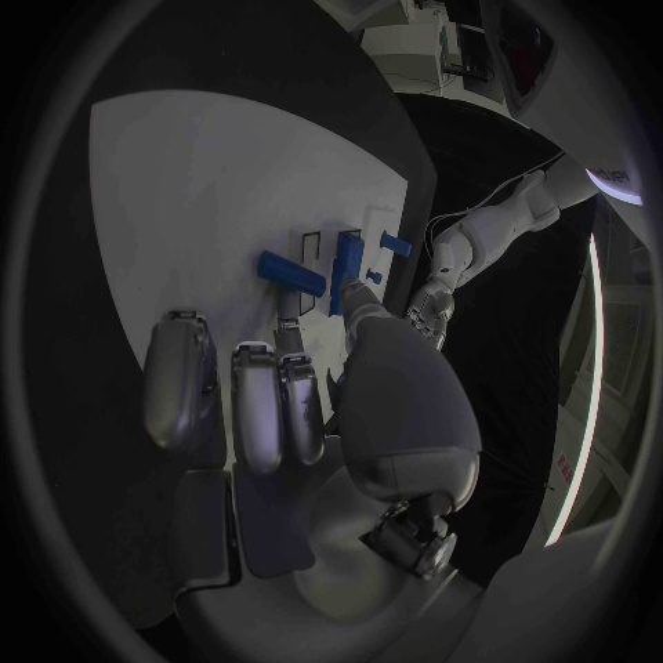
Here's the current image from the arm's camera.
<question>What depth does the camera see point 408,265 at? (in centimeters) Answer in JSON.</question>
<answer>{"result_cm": 50.9}</answer>
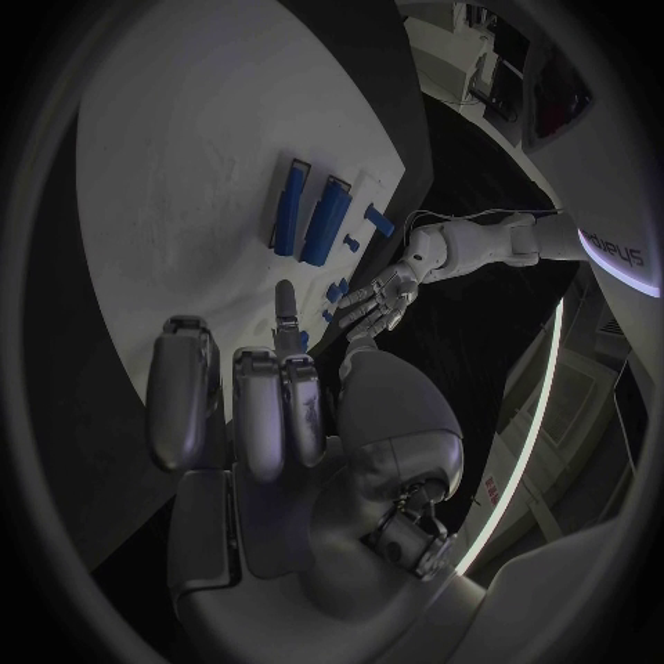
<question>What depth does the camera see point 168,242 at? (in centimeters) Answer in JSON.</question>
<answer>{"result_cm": 7.7}</answer>
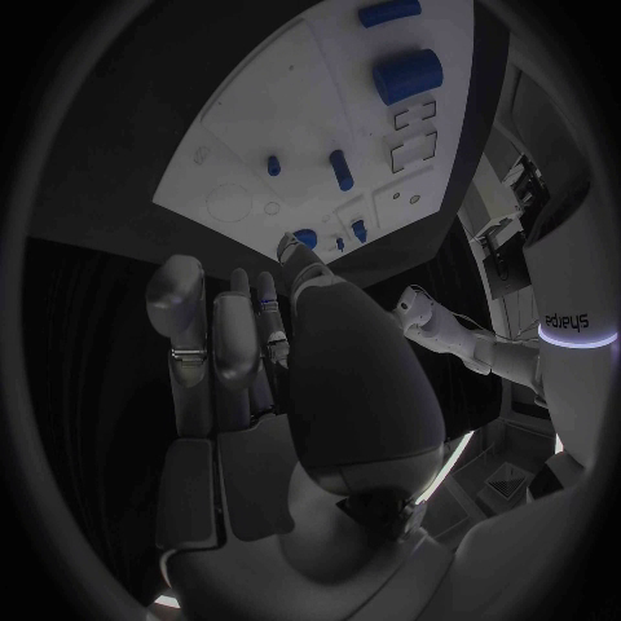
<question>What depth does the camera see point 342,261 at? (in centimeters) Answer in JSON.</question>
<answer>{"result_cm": 46.5}</answer>
